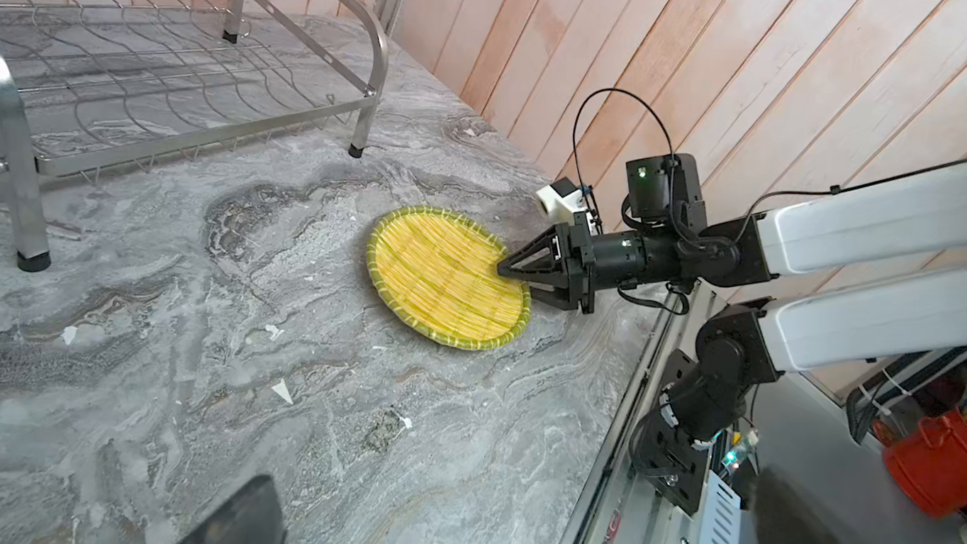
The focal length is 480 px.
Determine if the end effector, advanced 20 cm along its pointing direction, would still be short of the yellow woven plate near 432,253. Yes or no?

yes

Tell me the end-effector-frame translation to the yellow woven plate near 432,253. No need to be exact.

left 9 cm, down 17 cm and forward 37 cm

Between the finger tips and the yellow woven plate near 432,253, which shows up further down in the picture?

the finger tips

